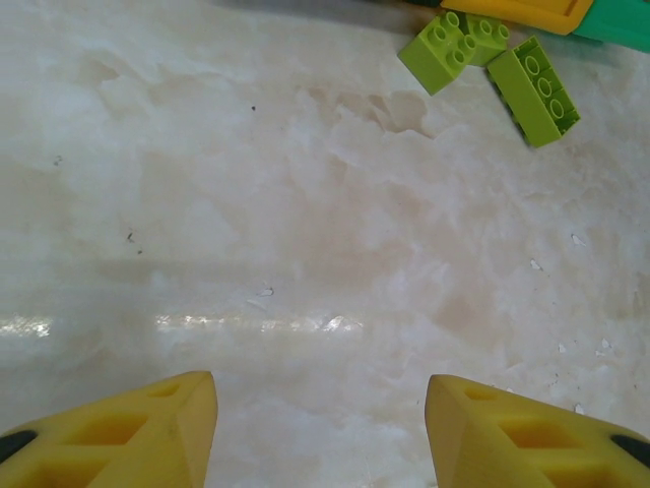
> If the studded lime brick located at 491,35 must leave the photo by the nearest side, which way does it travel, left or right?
Right
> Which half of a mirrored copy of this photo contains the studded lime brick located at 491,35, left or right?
Left
